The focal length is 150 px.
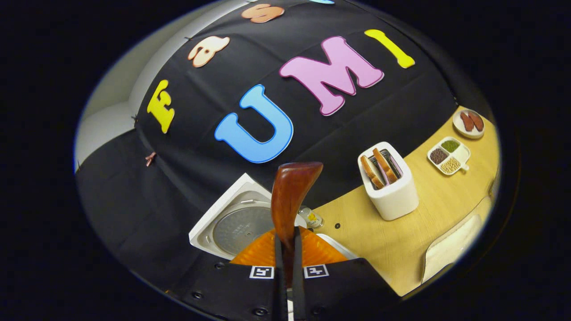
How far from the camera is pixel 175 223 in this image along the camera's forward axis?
0.630m

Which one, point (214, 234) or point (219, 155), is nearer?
point (214, 234)

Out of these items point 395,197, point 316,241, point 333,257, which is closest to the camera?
point 333,257

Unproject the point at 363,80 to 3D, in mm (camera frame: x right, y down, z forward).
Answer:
(316, -389, 418)

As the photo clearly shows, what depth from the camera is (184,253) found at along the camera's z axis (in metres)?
0.659

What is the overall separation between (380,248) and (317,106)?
611 millimetres

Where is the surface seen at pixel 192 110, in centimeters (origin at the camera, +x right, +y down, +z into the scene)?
(-45.3, -29.9, 53.7)

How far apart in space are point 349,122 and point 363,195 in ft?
1.125

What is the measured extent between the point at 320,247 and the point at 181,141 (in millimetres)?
760

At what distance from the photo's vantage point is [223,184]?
63.8cm

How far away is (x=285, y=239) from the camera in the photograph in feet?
0.342

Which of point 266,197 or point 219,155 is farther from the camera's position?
point 219,155

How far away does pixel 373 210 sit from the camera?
0.417 meters

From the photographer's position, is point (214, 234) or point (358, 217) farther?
point (358, 217)

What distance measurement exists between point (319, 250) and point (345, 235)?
0.439 metres

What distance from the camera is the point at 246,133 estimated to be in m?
0.586

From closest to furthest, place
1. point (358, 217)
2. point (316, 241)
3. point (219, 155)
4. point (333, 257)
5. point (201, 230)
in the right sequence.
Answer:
point (333, 257)
point (316, 241)
point (201, 230)
point (358, 217)
point (219, 155)

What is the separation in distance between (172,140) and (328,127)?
0.763 meters

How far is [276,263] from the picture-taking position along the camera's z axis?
7.2 centimetres

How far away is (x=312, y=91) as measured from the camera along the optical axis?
0.486 metres

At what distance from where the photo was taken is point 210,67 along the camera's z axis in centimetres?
46.4

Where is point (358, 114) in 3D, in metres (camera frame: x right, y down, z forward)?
(0.298, -0.233, 0.495)

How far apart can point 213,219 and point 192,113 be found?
1.939ft
